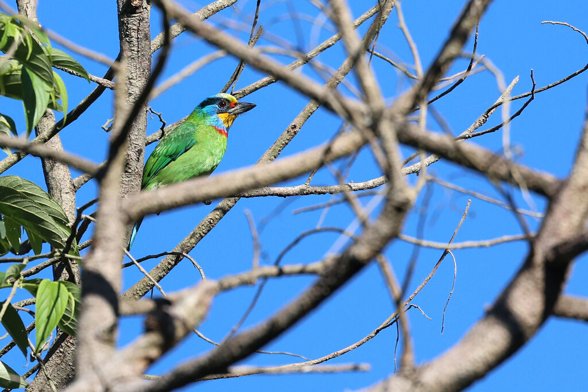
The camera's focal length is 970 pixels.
1. I'd like to know the width of the green leaf at x=49, y=309. In inches, please. Format: JSON
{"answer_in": 1.1}
